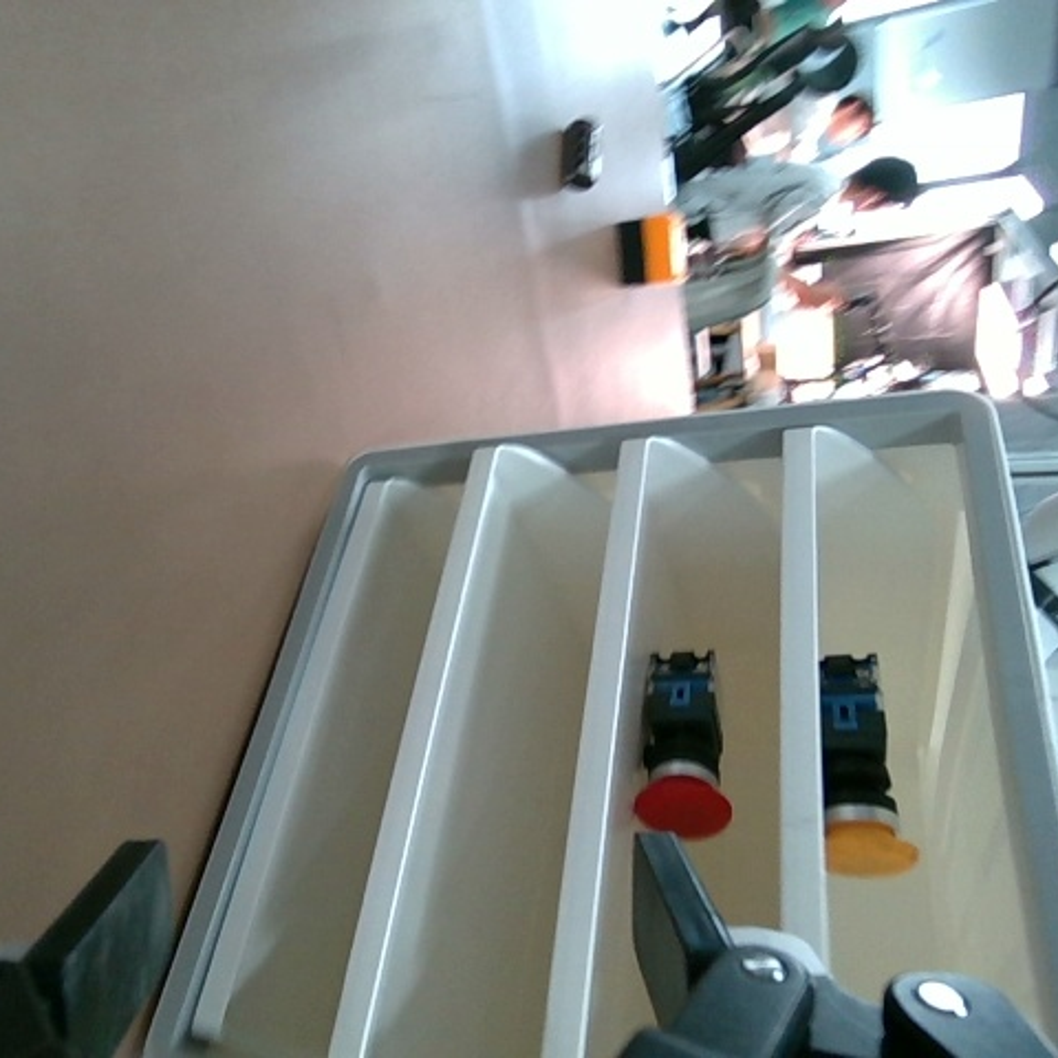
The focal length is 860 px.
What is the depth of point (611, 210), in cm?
98.7
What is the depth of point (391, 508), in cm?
40.8
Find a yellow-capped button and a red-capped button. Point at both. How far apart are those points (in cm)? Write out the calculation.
Yellow-capped button: at (860, 776), depth ~ 29.8 cm
Red-capped button: at (684, 757), depth ~ 34.7 cm
Gap in the image plane ~ 4.9 cm
Depth gap = 34.7 - 29.8 = 4.9 cm
Total distance = sqrt(gap in the image plane**2 + depth gap**2) = sqrt(4.9**2 + 4.9**2) = 6.9 cm
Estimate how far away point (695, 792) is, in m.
0.34
